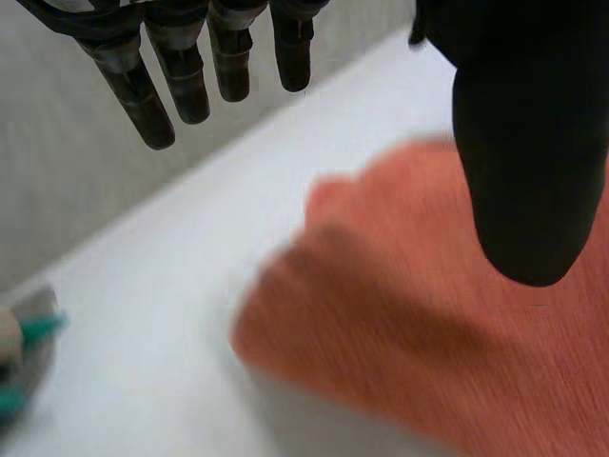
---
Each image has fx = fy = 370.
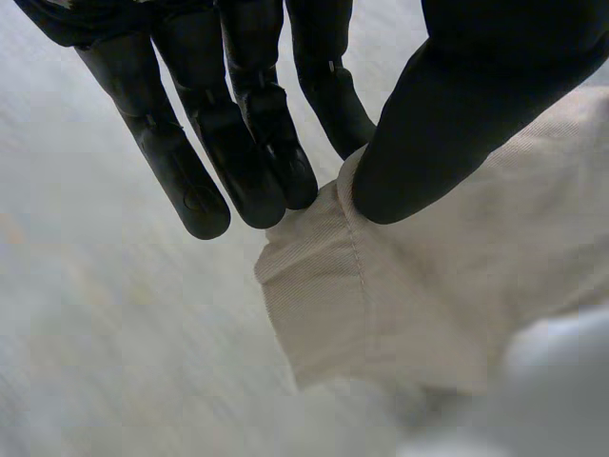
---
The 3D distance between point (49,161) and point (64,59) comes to 181 millimetres.
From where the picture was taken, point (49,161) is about 553 millimetres away.
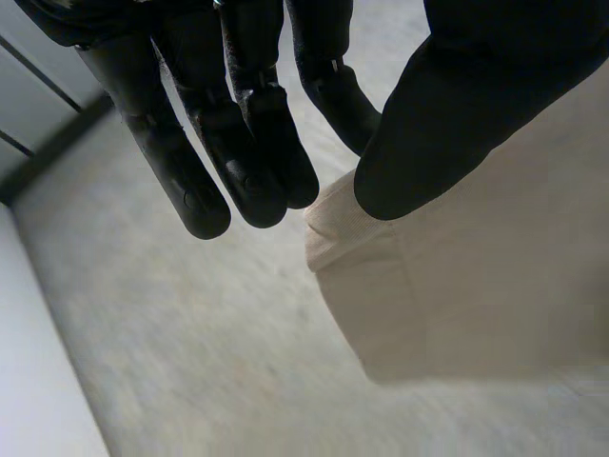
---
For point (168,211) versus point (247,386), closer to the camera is point (247,386).
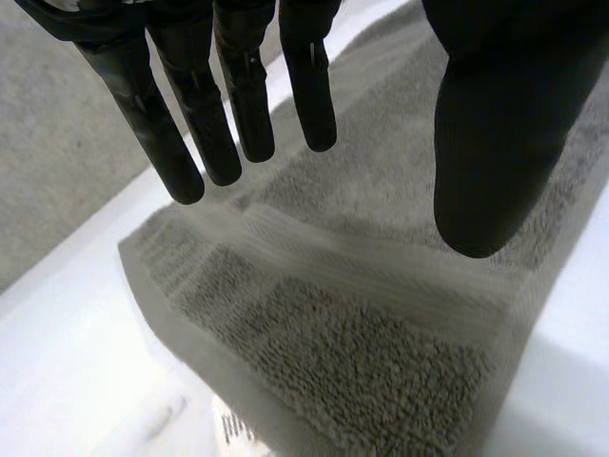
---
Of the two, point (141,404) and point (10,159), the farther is point (10,159).
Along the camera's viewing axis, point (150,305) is 286 millimetres out.
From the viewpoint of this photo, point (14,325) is 439 millimetres away.
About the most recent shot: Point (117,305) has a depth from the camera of 321 millimetres.
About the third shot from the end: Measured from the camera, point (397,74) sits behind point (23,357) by 199 millimetres.
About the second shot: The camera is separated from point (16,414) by 465 millimetres.
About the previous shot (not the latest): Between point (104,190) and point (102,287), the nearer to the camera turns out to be point (102,287).
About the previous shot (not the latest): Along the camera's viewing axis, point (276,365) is 608 millimetres out.
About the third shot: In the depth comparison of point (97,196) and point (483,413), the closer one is point (483,413).
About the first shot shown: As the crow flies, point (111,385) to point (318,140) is 374 millimetres.
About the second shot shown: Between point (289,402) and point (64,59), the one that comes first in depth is point (289,402).
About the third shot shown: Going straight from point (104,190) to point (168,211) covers 269 millimetres.
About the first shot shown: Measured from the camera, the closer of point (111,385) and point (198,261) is point (111,385).
